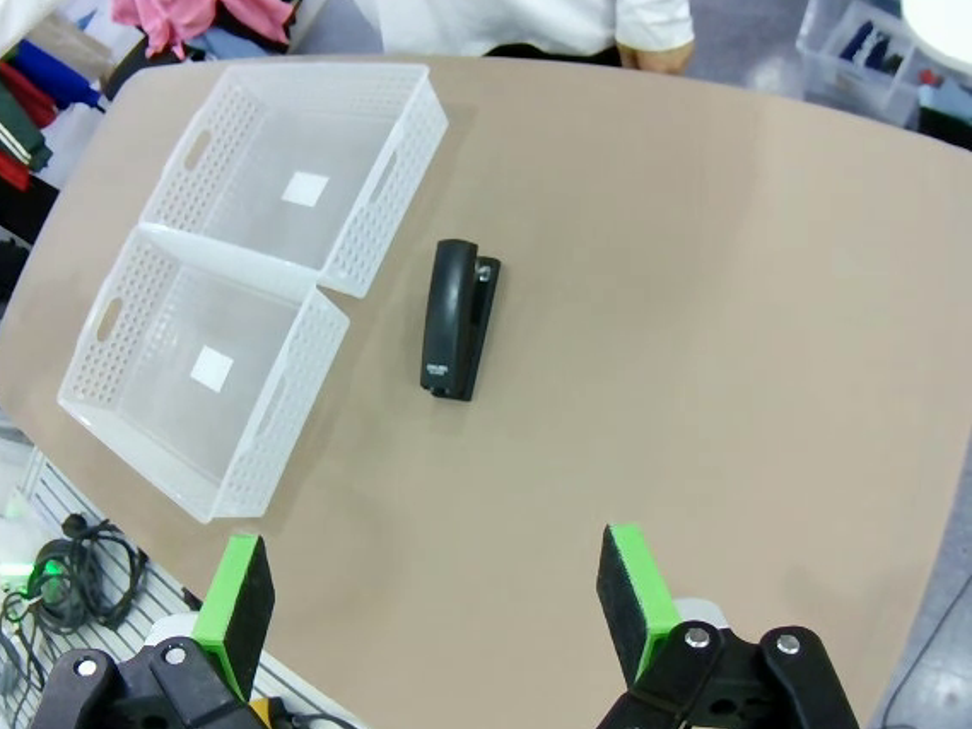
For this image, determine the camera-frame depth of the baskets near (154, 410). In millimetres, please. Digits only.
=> 627
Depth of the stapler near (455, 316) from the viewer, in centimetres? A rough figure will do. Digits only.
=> 45
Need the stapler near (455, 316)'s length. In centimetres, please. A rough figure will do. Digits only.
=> 11
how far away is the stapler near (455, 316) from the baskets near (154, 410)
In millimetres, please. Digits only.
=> 370
